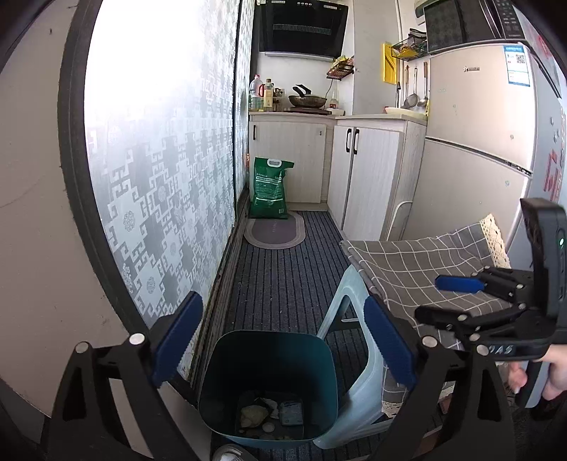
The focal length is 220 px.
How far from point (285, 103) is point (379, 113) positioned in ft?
2.45

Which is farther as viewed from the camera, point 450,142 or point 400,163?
point 400,163

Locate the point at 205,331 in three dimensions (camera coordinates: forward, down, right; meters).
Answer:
(0.564, 0.280, -0.223)

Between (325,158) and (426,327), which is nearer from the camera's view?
(426,327)

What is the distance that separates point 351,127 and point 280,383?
3.755ft

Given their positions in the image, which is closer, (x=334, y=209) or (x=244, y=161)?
(x=334, y=209)

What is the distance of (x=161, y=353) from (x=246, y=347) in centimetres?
39.5

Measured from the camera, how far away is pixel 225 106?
74.5 centimetres

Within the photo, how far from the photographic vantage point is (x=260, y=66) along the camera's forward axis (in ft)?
4.85

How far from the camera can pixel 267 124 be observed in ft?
4.36

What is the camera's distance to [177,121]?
363mm

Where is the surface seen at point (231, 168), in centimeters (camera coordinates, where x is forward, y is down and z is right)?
(96.6, -30.9, -23.5)

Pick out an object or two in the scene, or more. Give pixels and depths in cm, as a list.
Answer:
- frosted patterned sliding door (160, 159): 32.2 cm
- striped floor mat (284, 277): 97.4 cm
- white cabinets (369, 170): 85.6 cm
- trash bin (248, 362): 43.2 cm
- pale plastic stool (358, 383): 27.5 cm

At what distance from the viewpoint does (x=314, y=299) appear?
861 mm

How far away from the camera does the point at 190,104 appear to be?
41.3cm

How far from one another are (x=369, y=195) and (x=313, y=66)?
4.725 feet

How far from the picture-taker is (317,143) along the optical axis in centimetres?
139.9

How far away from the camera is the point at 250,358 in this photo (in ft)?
1.40
